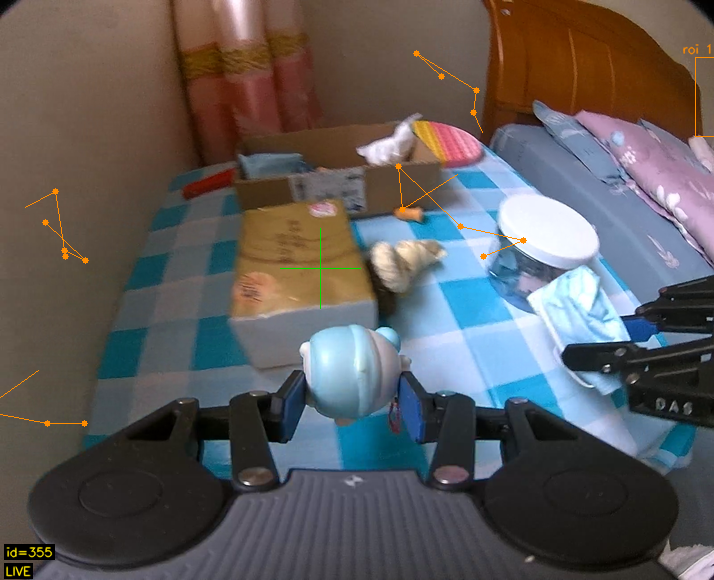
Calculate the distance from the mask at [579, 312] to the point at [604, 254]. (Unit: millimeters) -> 671 millimetres
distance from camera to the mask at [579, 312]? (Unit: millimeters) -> 167 millimetres
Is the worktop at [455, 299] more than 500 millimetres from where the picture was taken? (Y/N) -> N
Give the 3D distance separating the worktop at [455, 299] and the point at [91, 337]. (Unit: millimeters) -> 345 millimetres
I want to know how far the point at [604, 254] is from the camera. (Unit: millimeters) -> 629 millimetres
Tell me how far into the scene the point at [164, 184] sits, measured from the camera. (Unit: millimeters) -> 447 millimetres
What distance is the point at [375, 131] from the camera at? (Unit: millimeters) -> 421 millimetres
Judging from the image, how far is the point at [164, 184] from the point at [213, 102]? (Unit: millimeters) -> 226 millimetres
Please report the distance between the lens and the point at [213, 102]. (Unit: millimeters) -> 534 millimetres
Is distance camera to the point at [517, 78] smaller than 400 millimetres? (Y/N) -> N
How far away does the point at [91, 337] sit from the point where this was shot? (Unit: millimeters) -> 243 millimetres
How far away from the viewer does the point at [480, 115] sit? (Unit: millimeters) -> 1142 millimetres
